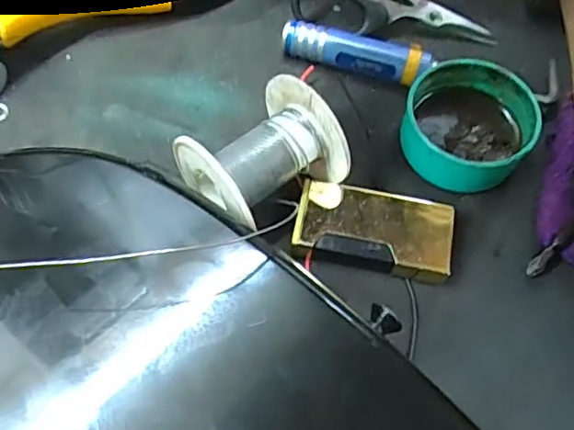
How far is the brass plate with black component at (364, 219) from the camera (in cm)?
26.1
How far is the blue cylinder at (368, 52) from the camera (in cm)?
30.7
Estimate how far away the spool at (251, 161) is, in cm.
25.3
